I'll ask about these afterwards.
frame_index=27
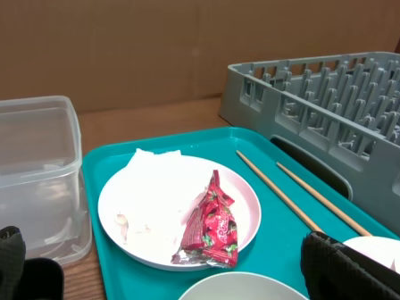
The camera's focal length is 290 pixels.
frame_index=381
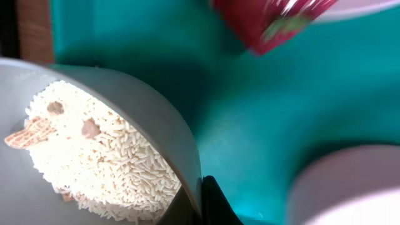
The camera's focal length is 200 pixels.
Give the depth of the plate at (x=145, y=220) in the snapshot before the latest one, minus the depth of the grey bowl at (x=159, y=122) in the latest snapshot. 254mm
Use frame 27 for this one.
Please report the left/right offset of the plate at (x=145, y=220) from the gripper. 22mm left
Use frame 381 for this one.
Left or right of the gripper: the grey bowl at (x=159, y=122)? Left
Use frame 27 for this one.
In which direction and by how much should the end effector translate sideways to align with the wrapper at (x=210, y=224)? 44mm right
